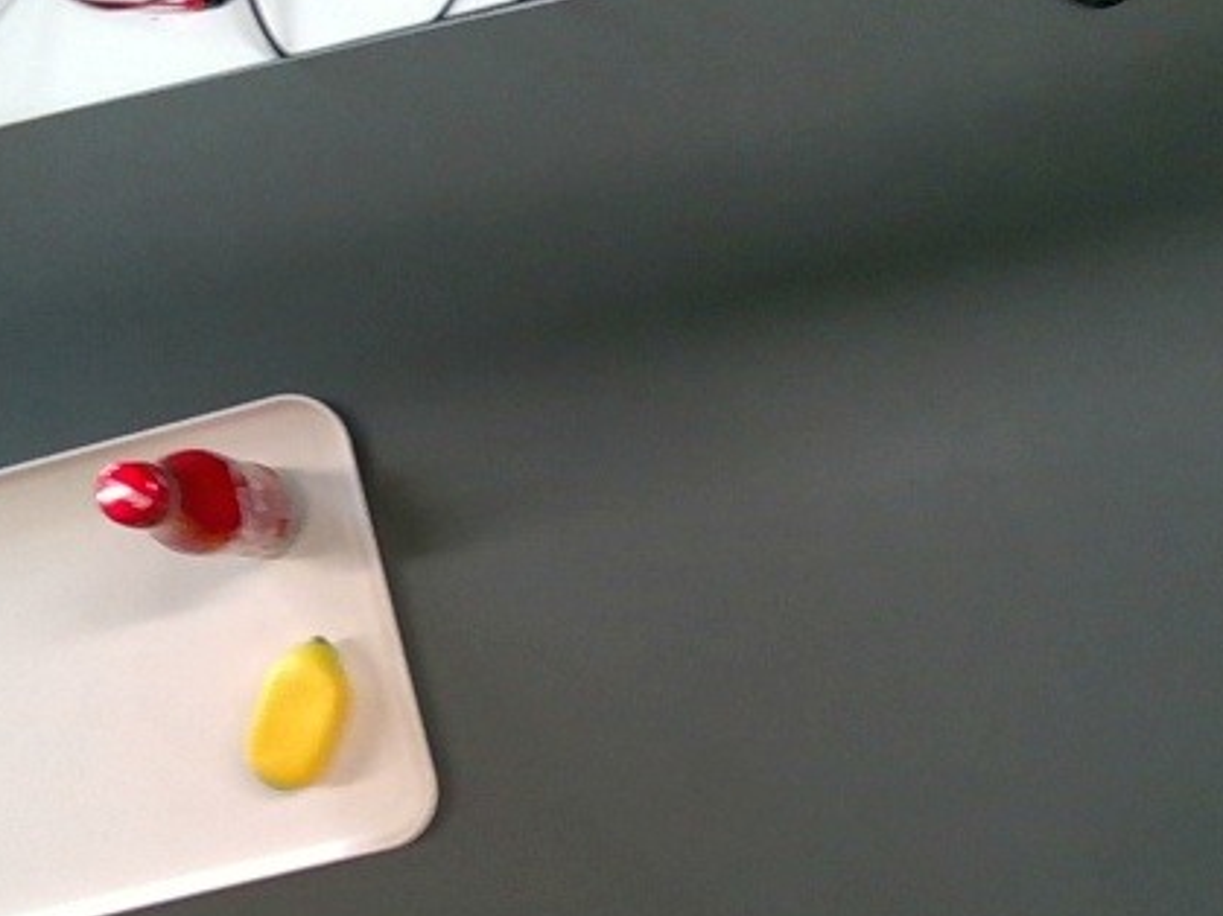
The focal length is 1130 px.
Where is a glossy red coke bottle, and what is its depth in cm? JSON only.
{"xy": [202, 503], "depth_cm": 50.5}
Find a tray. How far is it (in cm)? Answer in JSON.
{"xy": [7, 687], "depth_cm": 65.9}
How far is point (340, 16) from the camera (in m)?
0.647
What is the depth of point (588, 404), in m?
0.646
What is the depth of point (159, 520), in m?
0.480
